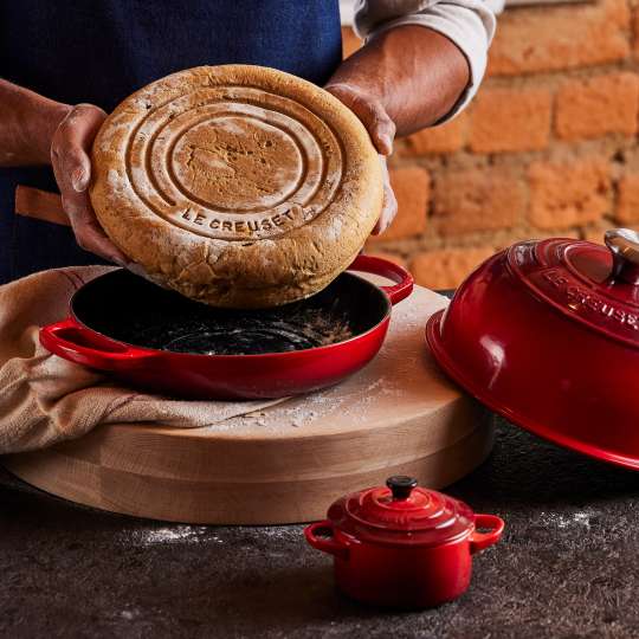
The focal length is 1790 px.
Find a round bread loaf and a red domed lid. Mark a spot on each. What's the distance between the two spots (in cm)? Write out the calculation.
Round bread loaf: pixel (237, 184), depth ≈ 137.9 cm
Red domed lid: pixel (401, 515), depth ≈ 118.5 cm
Offset across the image ≈ 26.2 cm
Depth offset = 137.9 - 118.5 = 19.4 cm
Distance = sqrt(offset across the image^2 + depth offset^2) = sqrt(26.2^2 + 19.4^2) = 32.6 cm
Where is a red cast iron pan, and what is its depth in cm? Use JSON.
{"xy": [228, 337], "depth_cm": 145.0}
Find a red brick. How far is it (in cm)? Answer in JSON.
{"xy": [477, 200], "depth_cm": 247.3}
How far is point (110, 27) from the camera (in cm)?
164.2
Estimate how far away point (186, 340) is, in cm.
145.1
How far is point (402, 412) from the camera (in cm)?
134.4
